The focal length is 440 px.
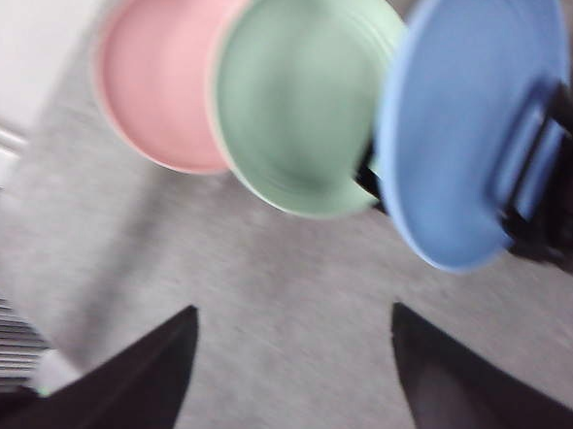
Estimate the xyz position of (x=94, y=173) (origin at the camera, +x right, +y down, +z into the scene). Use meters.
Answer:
(-0.285, -0.061, 0.657)

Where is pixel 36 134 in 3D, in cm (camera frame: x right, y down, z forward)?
(-44.0, -14.1, 78.2)

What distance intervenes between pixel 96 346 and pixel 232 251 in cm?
21.9

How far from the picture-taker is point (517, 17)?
11.42 inches

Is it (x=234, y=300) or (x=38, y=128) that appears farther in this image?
(x=38, y=128)

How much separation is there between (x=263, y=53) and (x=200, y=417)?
1.134 ft

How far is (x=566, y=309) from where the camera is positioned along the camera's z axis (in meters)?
0.32

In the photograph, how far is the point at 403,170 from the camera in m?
0.26

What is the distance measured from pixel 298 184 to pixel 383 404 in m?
0.19

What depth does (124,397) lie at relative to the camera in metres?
0.08

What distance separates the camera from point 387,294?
0.38 metres

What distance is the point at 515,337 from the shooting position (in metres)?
0.33

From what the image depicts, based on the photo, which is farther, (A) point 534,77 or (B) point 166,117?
(B) point 166,117

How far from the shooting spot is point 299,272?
1.403ft

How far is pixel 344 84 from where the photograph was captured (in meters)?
0.40

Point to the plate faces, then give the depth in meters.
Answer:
(309, 93), 0.393 meters

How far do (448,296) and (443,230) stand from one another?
8.5cm

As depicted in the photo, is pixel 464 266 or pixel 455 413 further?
pixel 464 266
